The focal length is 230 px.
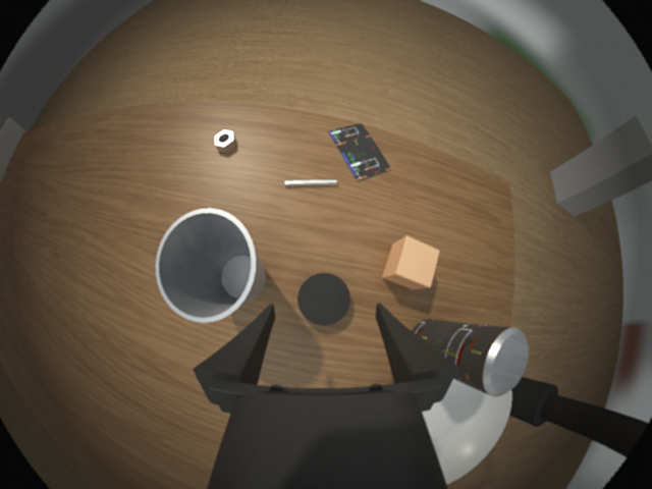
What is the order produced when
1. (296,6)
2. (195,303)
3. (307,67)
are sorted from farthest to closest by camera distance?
(296,6) → (307,67) → (195,303)

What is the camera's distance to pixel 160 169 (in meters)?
0.25

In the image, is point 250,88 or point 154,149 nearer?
point 154,149

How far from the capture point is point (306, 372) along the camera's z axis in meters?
0.22

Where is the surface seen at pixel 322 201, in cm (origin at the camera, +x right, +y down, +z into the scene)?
(-0.4, -5.0, 26.4)

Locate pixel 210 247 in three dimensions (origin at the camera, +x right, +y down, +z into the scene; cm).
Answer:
(-10.4, 0.2, 18.8)

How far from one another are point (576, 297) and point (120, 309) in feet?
7.98

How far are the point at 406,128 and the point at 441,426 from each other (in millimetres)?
1271

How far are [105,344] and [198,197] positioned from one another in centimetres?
25.6

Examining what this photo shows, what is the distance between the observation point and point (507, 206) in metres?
0.30

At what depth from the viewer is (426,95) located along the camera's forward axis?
119.0 centimetres

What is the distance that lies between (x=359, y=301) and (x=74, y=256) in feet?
1.46

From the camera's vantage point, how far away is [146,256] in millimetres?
227

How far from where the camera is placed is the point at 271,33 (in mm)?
1239

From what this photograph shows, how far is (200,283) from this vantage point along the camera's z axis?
0.593 feet

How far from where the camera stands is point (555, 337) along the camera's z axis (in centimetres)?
91.5

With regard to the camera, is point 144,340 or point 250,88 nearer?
point 144,340
